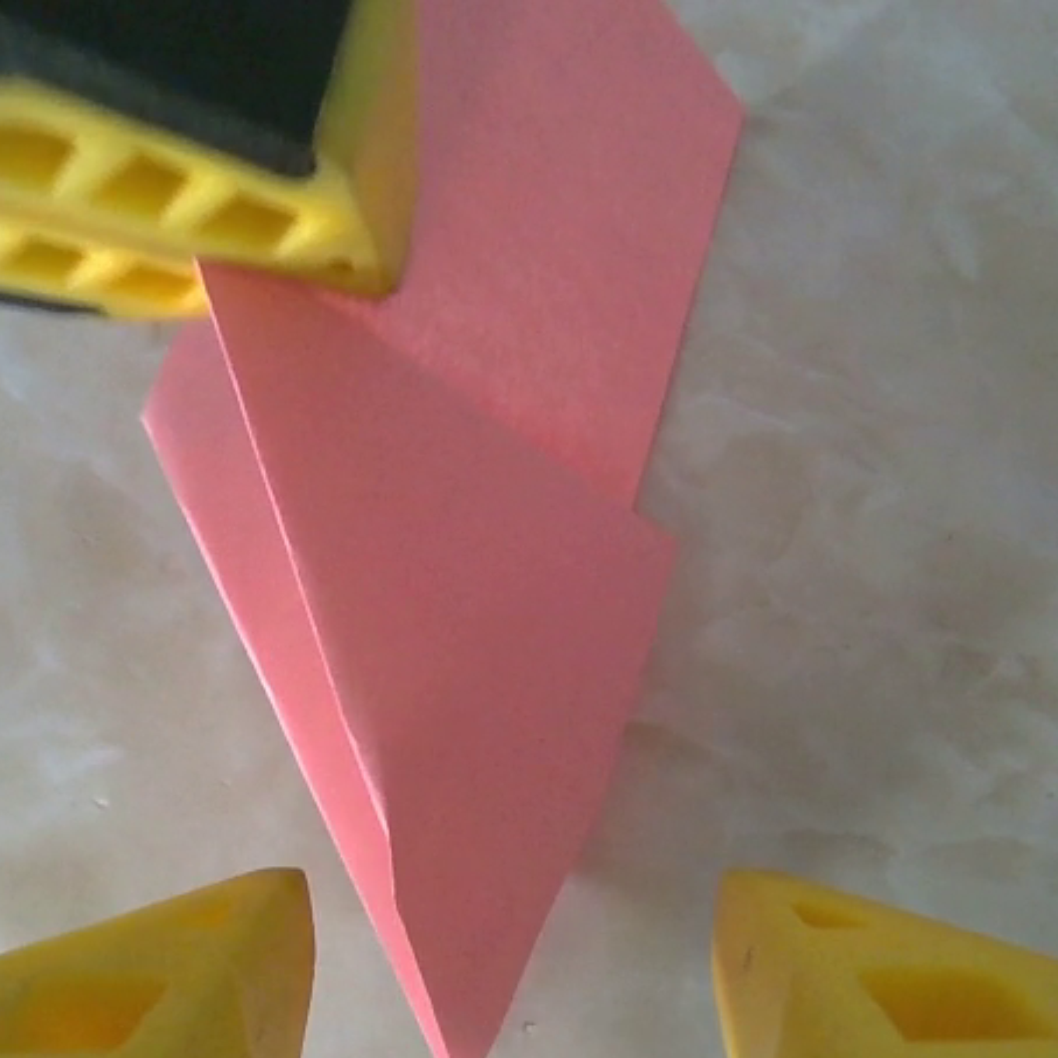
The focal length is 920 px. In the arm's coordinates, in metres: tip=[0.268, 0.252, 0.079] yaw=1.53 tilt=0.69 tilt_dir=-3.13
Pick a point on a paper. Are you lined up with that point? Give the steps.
Paper: at (453, 711)
Spot straight below the gripper: (524, 874)
Gap right in the image ≈ -0.010 m
Gap up in the image ≈ 0.024 m
Image right, in the arm's axes = (cos(yaw), sin(yaw)) = (cos(1.53), sin(1.53)) = (0.041, 0.999)
Image up, in the arm's axes = (-sin(yaw), cos(yaw)) = (-0.999, 0.041)
Move = gap right × image right + gap up × image up = -0.010 × (0.041, 0.999) + 0.024 × (-0.999, 0.041) = (-0.024, -0.009) m
Goal = tip + move = (0.268, 0.252) + (-0.024, -0.009) = (0.244, 0.243) m
Distance to move = √((-0.024)² + (-0.009)²) = 0.026 m
Lined up (within 0.02 m)? 0.026 ≥ 0.02, so no
